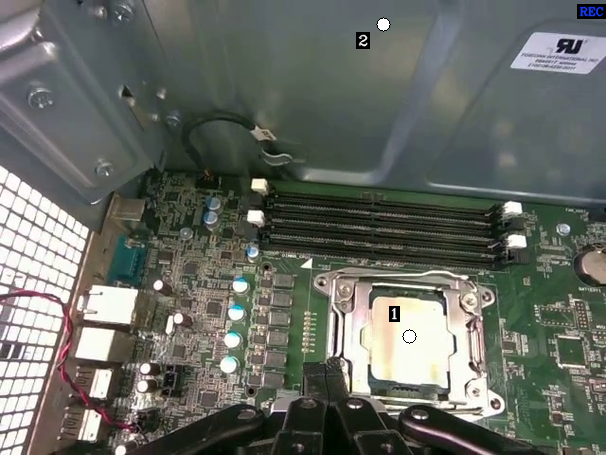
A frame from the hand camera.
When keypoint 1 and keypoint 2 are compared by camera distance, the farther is keypoint 1.
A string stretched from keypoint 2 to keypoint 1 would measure 146 millimetres.
